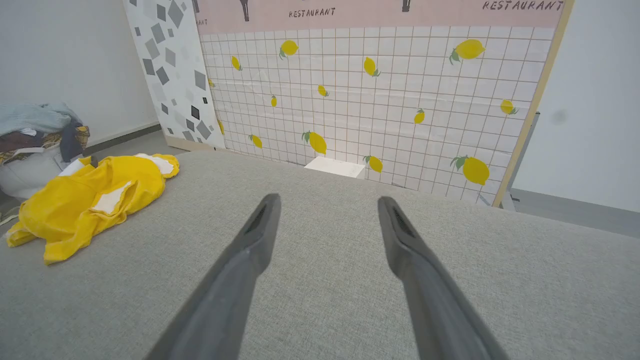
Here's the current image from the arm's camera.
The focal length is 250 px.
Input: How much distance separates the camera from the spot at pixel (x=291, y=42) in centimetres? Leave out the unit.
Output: 88.7
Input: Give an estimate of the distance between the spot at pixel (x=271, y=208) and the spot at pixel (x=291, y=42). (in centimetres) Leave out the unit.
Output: 93.9
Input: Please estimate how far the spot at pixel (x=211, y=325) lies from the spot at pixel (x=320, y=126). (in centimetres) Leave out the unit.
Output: 96.2
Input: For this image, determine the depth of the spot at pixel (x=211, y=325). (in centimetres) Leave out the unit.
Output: 6.2
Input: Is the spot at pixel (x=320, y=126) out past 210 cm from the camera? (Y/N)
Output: N.
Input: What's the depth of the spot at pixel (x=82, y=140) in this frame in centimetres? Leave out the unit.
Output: 114.2
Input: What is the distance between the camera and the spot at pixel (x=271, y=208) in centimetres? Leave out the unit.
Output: 10.3
